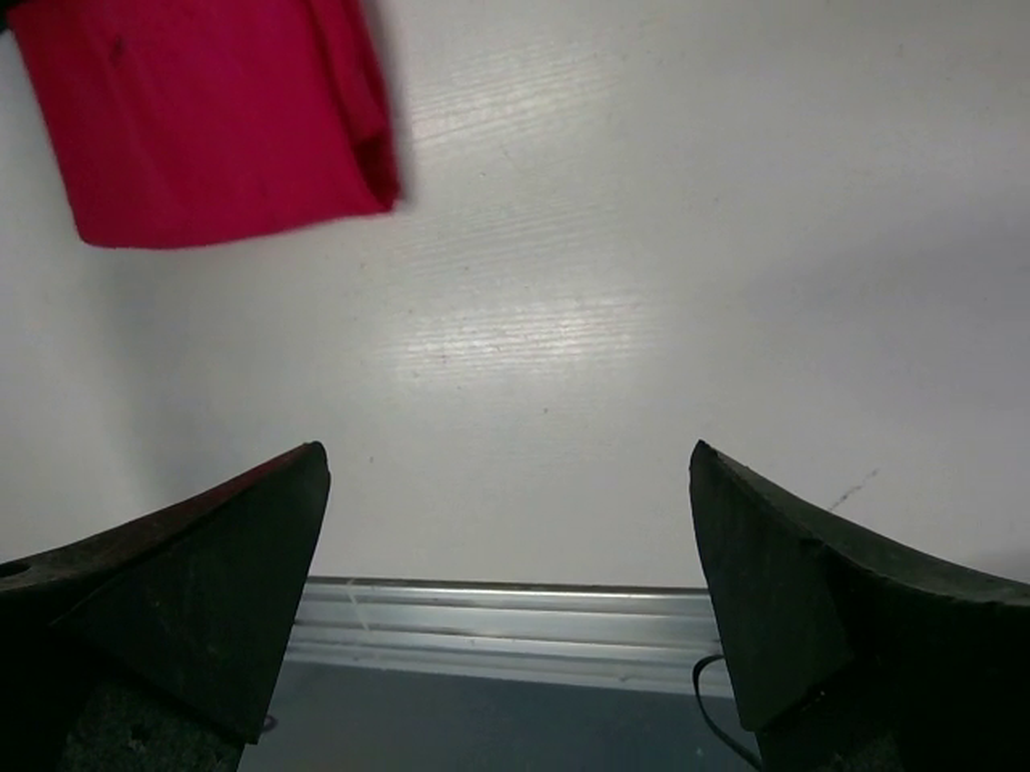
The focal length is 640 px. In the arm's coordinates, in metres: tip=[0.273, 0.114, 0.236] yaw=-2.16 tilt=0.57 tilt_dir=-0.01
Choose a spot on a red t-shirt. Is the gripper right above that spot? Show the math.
Red t-shirt: pixel (210, 113)
Going straight down, the gripper lands at: (660, 262)
Offset right in the image ≈ -0.278 m
Offset up in the image ≈ 0.076 m
Image right, in the arm's axes = (cos(yaw), sin(yaw)) = (cos(-2.16), sin(-2.16)) = (-0.556, -0.831)
Image up, in the arm's axes = (-sin(yaw), cos(yaw)) = (0.831, -0.556)
Move = offset right × image right + offset up × image up = -0.278 × (-0.556, -0.831) + 0.076 × (0.831, -0.556) = (0.218, 0.189) m
Target = tip + move = (0.273, 0.114) + (0.218, 0.189) = (0.491, 0.303) m
Length of the move = √(0.218² + 0.189²) = 0.289 m
Lined up (within 0.02 m)? 0.289 ≥ 0.02, so no
